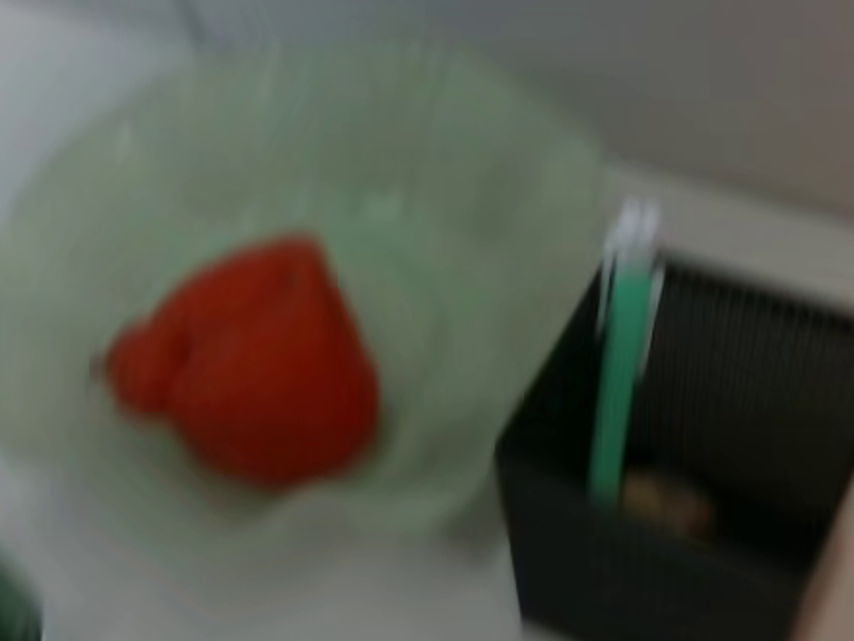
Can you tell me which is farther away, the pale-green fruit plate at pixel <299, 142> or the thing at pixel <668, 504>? For the pale-green fruit plate at pixel <299, 142> versus the thing at pixel <668, 504>, the deeper object is the pale-green fruit plate.
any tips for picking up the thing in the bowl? grip it gently around its wider part and lift it clear of the rim so you don't squash it or tip the bowl.
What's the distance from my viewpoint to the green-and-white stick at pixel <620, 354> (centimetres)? The green-and-white stick at pixel <620, 354> has a depth from the camera of 29.4 cm.
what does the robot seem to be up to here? it looks like it could be moving or sorting things between the two containers, though the blurry photo doesn't make it certain.
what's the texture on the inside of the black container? it has fine ridged lines running along its inner wall.
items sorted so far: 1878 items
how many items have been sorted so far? 1878 items have been sorted so far.
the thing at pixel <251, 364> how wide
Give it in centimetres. The span of the thing at pixel <251, 364> from edge to edge is 6.8 cm.
